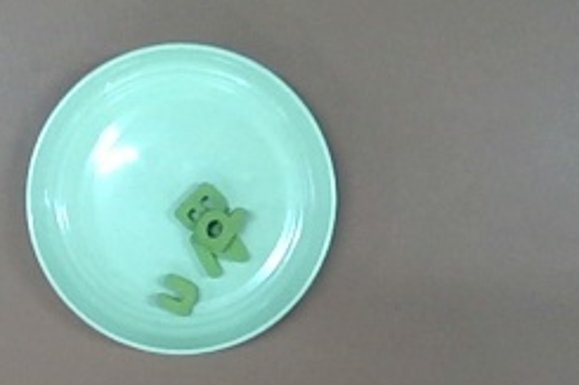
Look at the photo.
From the image, the width of the green plate at 164,121 is estimated at 7.8 inches.
The z-distance from the camera to the green plate at 164,121 is 23.8 inches.
